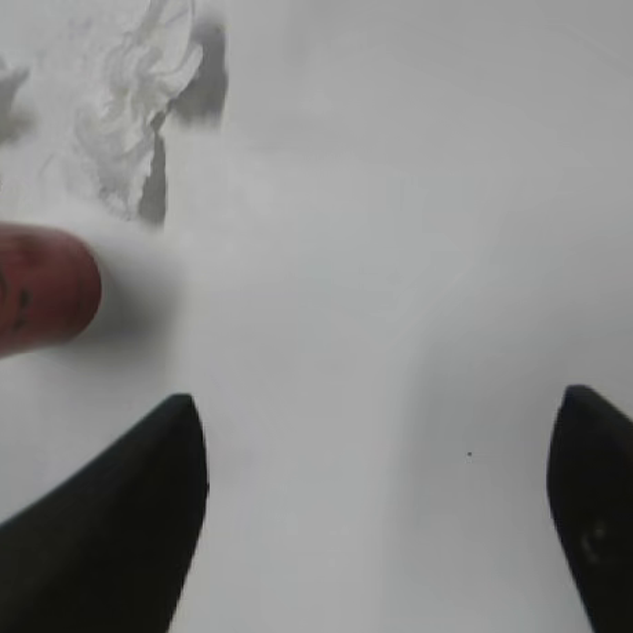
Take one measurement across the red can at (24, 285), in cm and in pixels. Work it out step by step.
True size ≈ 4.9 cm
Opposite edges: (24, 225), (24, 350)
Apparent size = 350 - 225 = 125 px
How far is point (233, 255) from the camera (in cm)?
31.1
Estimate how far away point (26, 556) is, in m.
0.073
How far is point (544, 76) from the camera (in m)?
0.311
